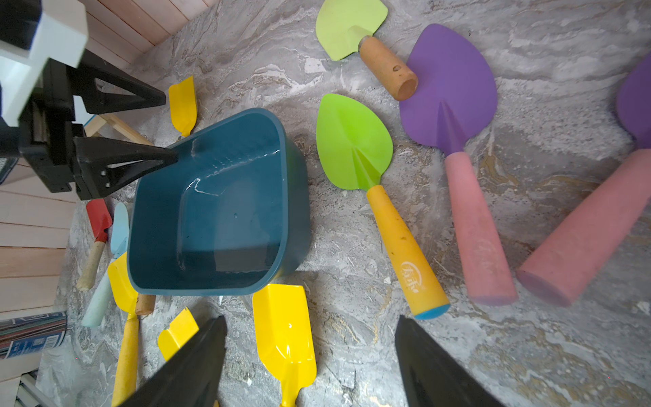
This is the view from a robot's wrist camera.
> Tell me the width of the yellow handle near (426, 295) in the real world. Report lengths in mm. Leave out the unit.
23
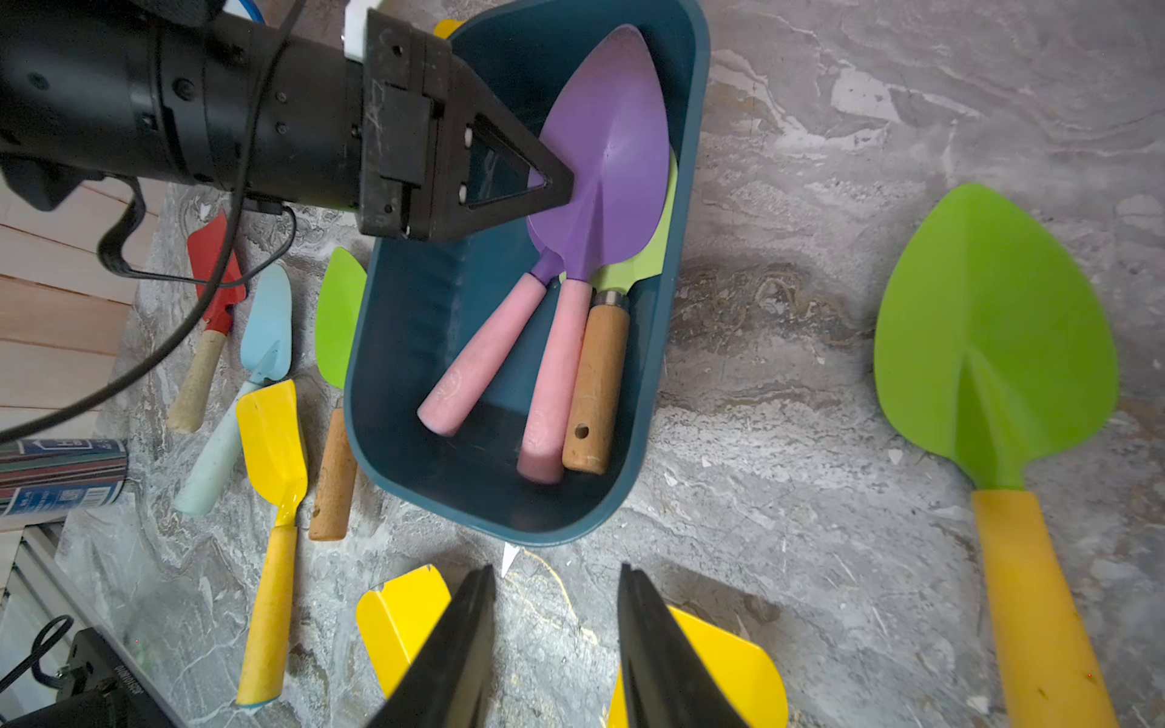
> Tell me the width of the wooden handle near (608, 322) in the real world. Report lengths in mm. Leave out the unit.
22
